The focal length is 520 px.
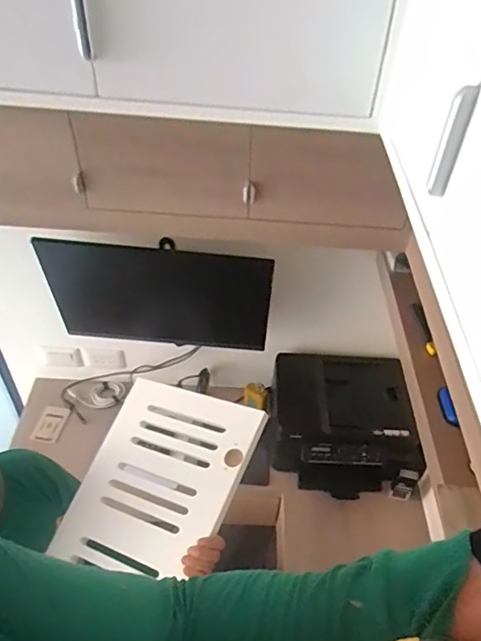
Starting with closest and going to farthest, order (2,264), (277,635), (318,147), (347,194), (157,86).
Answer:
(277,635) < (157,86) < (318,147) < (347,194) < (2,264)

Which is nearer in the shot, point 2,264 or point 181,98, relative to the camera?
point 181,98

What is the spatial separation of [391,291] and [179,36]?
0.673 metres

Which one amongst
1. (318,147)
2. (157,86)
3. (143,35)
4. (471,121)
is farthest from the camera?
(318,147)

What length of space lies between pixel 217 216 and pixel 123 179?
0.184 metres

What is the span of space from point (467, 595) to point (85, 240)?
1.107 meters

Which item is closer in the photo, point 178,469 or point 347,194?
point 178,469

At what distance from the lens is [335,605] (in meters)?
0.285

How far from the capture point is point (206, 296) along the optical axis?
53.01 inches

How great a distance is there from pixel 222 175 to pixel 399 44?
1.131 ft

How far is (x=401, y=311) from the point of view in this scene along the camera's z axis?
1.170 metres

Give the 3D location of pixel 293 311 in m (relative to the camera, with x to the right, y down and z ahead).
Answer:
(0.139, -0.007, 1.365)

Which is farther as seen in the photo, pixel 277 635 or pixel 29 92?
pixel 29 92

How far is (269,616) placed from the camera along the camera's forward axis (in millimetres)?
294

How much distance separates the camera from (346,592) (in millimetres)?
289

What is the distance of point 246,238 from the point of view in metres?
1.146

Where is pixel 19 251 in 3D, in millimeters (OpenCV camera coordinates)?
(-497, -135, 1274)

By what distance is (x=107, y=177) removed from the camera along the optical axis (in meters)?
1.026

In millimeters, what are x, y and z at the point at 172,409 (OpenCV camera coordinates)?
(-128, 178, 995)

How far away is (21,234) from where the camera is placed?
1217 mm

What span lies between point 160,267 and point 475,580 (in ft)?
3.603

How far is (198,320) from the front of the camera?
4.679ft

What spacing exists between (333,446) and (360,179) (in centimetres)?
65.6
